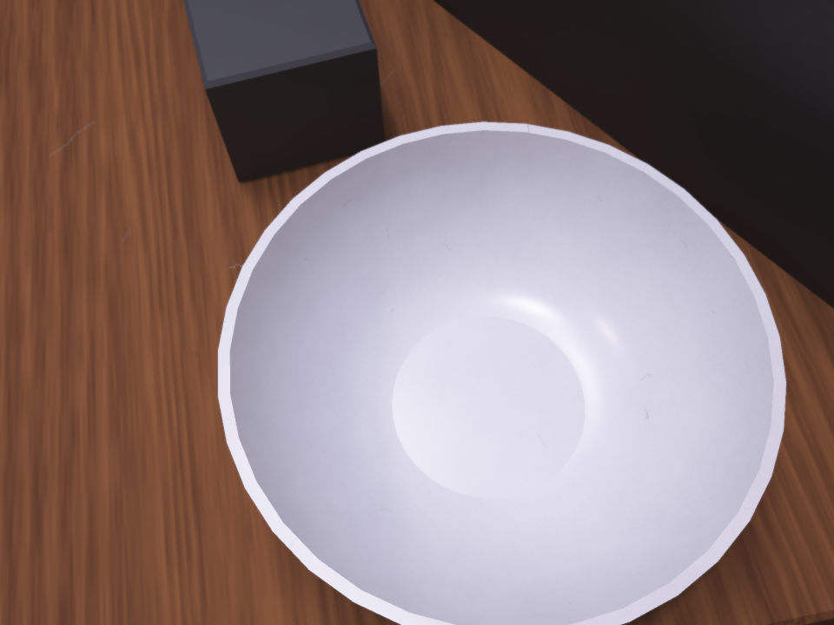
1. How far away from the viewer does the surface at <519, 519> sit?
23 cm.
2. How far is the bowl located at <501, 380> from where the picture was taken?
25 cm.
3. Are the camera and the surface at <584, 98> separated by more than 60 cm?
No.
